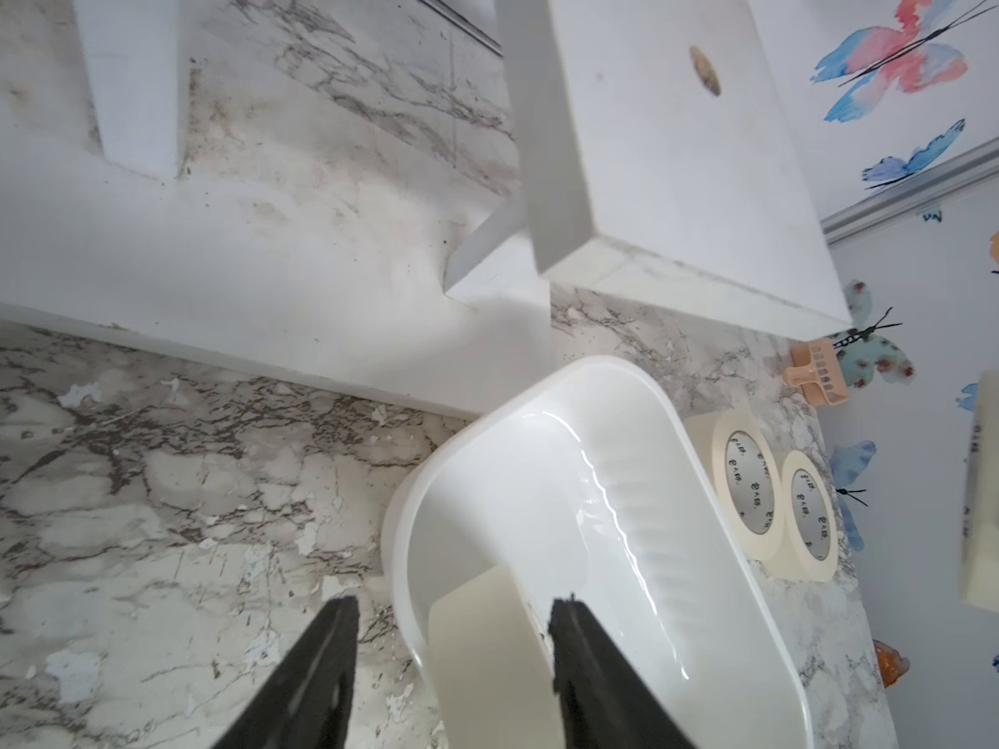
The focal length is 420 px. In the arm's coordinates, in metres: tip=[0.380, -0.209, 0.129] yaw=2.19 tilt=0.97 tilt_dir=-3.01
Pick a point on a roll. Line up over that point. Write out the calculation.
Roll: pixel (724, 432)
Spot straight below the gripper: (306, 584)
Offset right in the image: about 0.326 m
Offset up in the image: about 0.097 m
Image right, in the arm's axes = (cos(yaw), sin(yaw)) = (cos(2.19), sin(2.19)) = (-0.580, 0.814)
Image up, in the arm's axes = (-sin(yaw), cos(yaw)) = (-0.814, -0.580)
Move = offset right * image right + offset up * image up = 0.326 * (-0.580, 0.814) + 0.097 * (-0.814, -0.580) = (-0.268, 0.209) m
Target = tip + move = (0.380, -0.209) + (-0.268, 0.209) = (0.112, 0.000) m
Distance to move = sqrt((-0.268)^2 + 0.209^2) = 0.340 m
Lined up already (within 0.02 m)? 0.340 >= 0.02, so no
